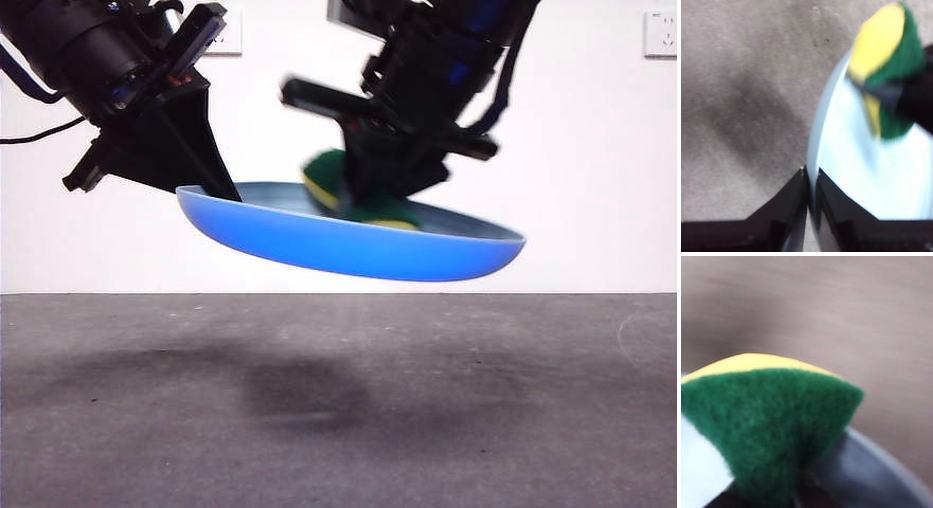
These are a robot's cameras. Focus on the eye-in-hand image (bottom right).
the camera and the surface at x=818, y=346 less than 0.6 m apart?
yes

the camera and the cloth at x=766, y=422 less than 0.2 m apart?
yes

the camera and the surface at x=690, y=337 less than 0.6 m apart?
yes

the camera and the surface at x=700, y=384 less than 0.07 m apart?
no

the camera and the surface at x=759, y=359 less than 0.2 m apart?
yes

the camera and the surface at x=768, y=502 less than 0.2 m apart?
yes

